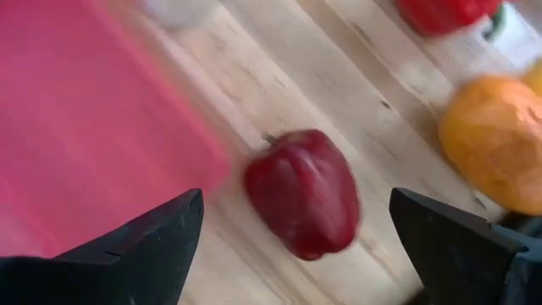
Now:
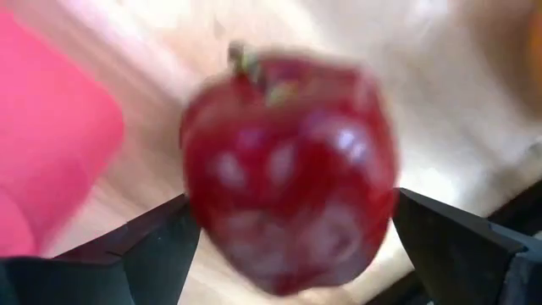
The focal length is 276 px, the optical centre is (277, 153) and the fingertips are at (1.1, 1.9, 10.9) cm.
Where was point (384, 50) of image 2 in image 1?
[367, 134]
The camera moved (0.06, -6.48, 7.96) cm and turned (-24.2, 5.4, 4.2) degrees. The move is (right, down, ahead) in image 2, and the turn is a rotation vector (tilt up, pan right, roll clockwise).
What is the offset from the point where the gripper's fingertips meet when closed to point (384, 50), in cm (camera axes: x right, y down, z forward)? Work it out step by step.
Same point in image 1: (367, 134)
Lens distortion: small
Corrected for the turn = (367, 134) rotated by (24.2, -5.4, -4.2) degrees = (342, 1)
Shift in y = 1 - 50 = -49 px
Pixels from centre = 1 - 153 = -152 px
Depth = (focal length × move down - pixels from centre × move ahead) / shift = (276 × (-6.48) - (-152) × 7.96) / (-49) = (-1788.48 - (-1209.92)) / (-49) = -578.56 / (-49) = 11.8 cm
Right of the camera = (x - centre x) × depth / focal length = (384 - 277) × 11.8 / 276 = 4.6 cm
Down from the camera = (y - centre y) × depth / focal length = (50 - 153) × 11.8 / 276 = -4.4 cm
Offset = (right, down, depth) - fingertips = (4.6, -4.4, 11.8) - (1.1, 1.9, 10.9) = (3.5, -6.3, 0.9) cm
Is that point where the fingertips would close? no
